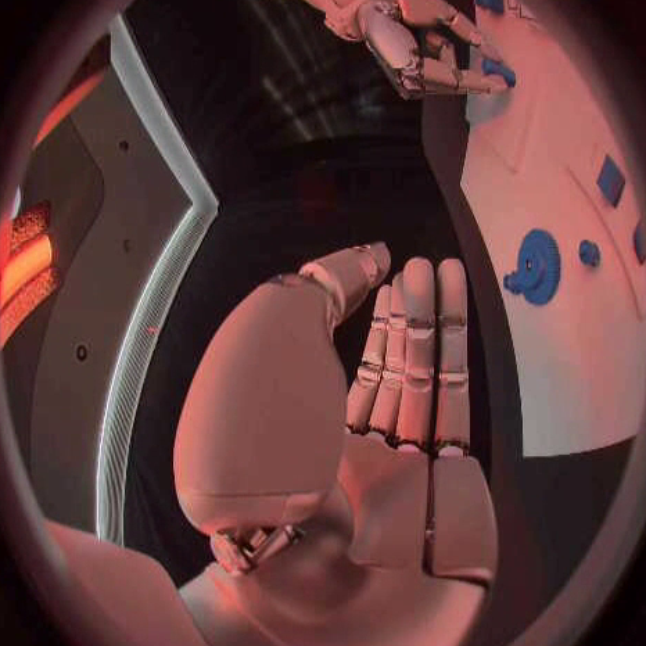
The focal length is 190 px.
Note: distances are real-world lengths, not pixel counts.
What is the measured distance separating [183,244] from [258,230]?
0.694 metres

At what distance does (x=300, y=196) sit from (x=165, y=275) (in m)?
1.020

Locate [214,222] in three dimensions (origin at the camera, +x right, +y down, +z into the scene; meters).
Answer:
(-0.852, -0.627, 1.241)

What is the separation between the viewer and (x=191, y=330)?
91.0 centimetres

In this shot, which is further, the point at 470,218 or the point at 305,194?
the point at 305,194

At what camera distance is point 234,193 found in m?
1.293

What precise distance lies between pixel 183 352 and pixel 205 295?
0.950ft

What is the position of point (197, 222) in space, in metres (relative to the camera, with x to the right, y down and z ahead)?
(-0.973, -0.620, 1.182)

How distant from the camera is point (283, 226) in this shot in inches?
34.45

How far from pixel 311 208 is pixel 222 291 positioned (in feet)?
1.859

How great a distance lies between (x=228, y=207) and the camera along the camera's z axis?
4.064 ft

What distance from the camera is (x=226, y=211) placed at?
1.219m

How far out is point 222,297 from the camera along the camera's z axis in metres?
0.884

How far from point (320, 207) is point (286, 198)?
0.875 ft

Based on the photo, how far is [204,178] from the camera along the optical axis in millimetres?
1216

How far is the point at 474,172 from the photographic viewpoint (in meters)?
0.213

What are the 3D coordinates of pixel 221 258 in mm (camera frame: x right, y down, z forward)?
(-616, -311, 1010)

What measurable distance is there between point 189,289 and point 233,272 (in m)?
0.447

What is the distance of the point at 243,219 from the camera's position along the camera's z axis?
1.063 m
